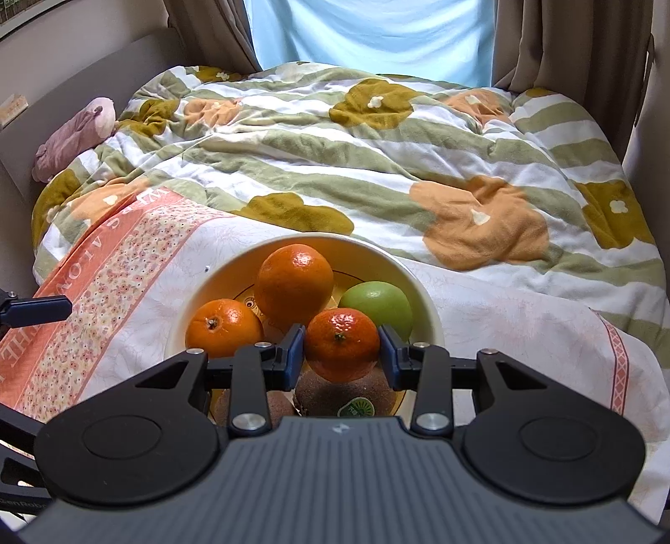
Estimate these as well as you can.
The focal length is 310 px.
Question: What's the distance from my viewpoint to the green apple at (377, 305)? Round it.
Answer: approximately 19 cm

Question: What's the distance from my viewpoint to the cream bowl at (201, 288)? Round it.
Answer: approximately 24 cm

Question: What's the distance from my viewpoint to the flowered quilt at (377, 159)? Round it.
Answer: approximately 67 cm

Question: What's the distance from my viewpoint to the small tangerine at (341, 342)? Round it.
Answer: approximately 12 cm

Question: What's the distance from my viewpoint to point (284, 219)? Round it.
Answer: approximately 60 cm

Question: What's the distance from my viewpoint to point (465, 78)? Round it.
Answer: approximately 109 cm

